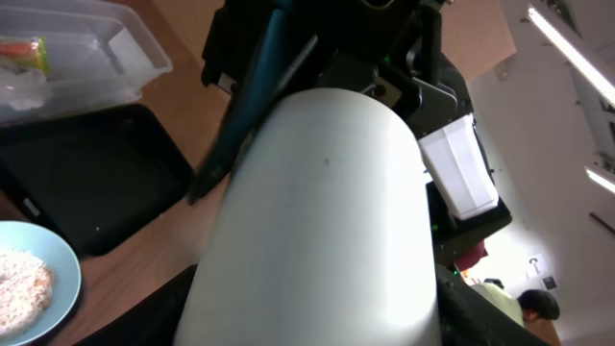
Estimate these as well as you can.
Only counting the approach direction, the blue bowl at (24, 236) is forward of the fingertip plane by 19.2 centimetres.
The left-right offset of the blue bowl with respect to the end effector is 30.1 centimetres to the left.
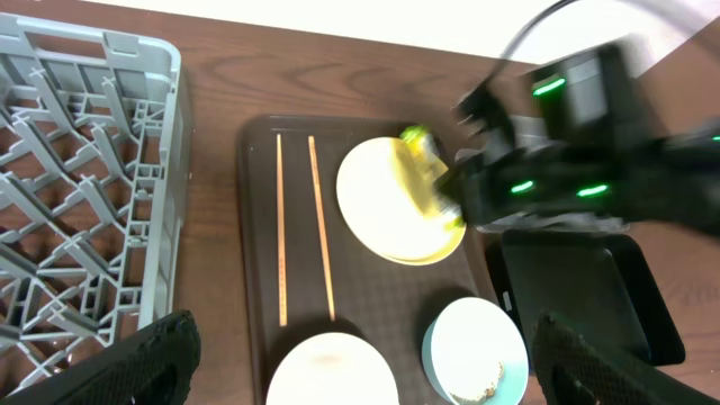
Only counting the approach direction, the white bowl at (474, 338) is forward of the fingertip plane by 24.2 centimetres.
The left-right offset of the white bowl at (474, 338) with respect to the end effector is 13.1 centimetres to the right.
